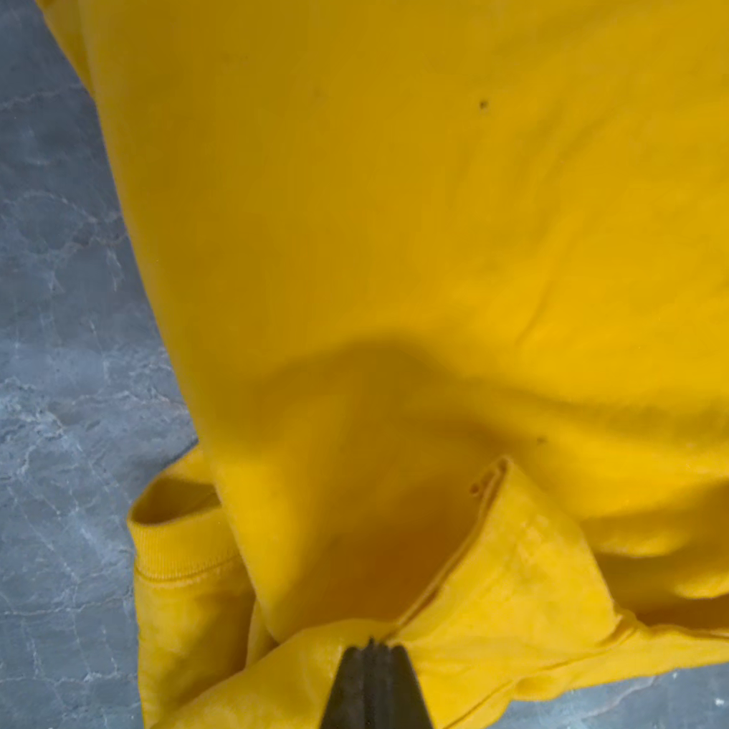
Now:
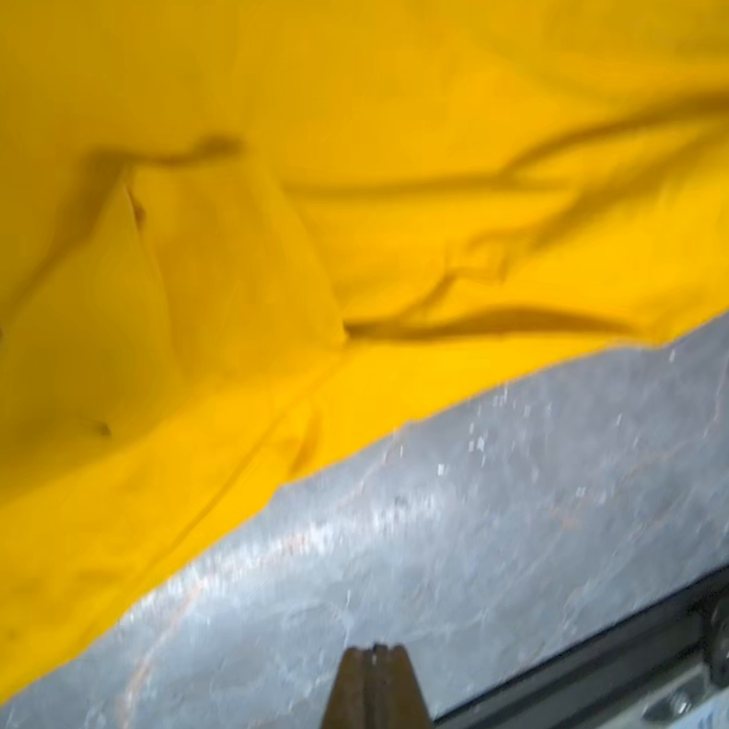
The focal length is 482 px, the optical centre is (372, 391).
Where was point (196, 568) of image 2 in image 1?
out of view
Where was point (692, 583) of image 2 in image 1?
out of view
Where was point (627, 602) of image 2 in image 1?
out of view
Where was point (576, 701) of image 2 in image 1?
out of view
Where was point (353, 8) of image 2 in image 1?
out of view
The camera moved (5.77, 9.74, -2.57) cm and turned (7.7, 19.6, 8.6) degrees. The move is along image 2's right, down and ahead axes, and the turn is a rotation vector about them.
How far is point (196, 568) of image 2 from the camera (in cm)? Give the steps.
In image 1: out of view, so can't triangulate
Depth ≈ 21.5 cm
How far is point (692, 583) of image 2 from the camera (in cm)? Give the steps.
In image 1: out of view, so can't triangulate
Depth ≈ 34.8 cm
